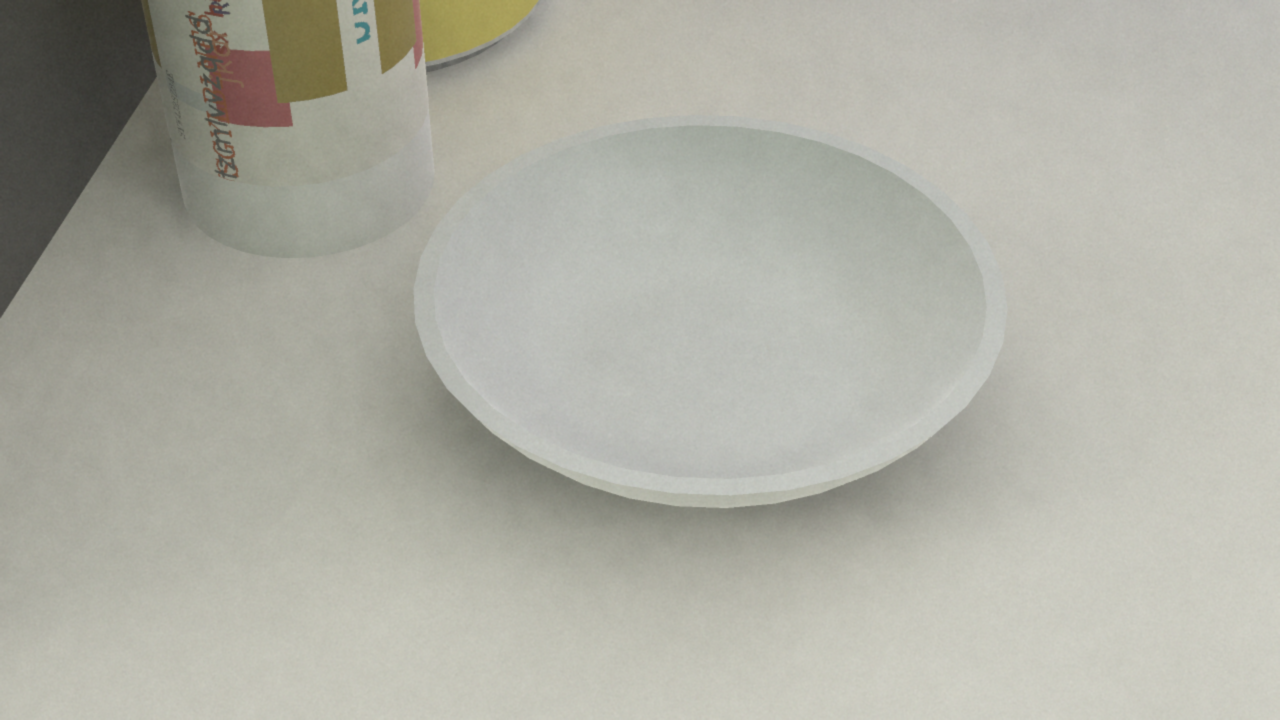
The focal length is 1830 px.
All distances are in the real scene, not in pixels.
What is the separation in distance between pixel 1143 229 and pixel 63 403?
0.181 meters

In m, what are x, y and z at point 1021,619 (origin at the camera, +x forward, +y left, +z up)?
(0.250, -0.052, -0.035)

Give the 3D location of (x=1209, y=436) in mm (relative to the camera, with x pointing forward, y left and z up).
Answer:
(277, -86, -12)

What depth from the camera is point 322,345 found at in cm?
29.2

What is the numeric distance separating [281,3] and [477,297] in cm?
5.3

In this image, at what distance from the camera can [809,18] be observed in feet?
1.199

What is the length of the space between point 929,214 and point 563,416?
0.218ft

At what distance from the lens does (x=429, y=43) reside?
0.342 metres

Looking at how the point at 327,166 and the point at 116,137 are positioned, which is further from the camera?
the point at 116,137

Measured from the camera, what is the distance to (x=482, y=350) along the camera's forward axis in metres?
0.275

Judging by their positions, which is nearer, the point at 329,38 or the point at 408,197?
the point at 329,38

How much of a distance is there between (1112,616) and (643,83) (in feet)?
0.479

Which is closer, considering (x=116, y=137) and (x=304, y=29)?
(x=304, y=29)

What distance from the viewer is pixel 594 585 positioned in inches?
10.02

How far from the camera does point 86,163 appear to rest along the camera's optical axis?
1.059ft

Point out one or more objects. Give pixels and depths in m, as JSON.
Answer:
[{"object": "bowl", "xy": [710, 309], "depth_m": 0.292}]

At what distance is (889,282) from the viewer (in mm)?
290

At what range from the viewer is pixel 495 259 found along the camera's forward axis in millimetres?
288
